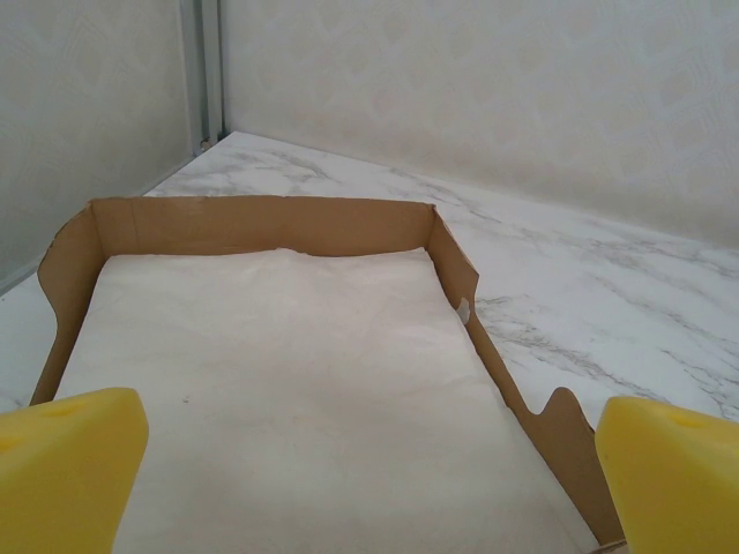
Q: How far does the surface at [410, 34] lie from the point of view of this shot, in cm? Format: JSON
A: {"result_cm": 42.1}
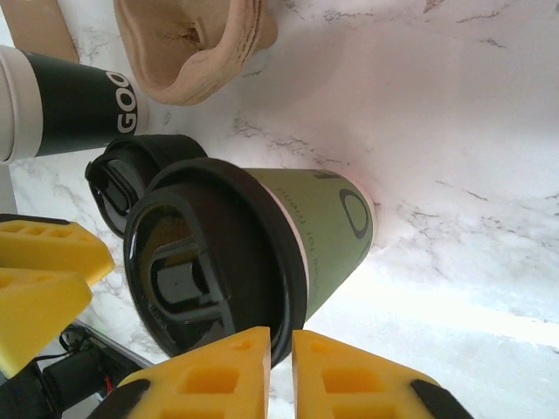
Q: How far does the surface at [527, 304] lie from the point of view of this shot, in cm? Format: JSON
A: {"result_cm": 16.5}
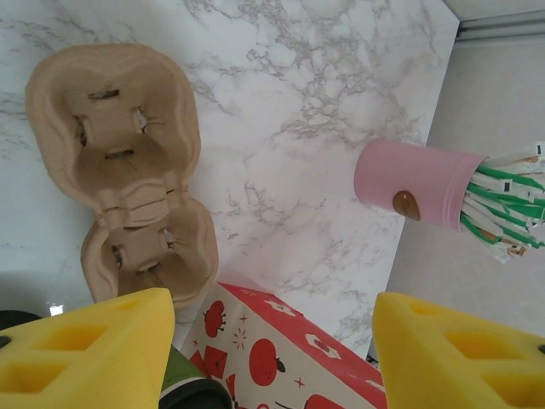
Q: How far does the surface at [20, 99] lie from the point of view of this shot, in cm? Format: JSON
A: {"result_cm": 22.5}
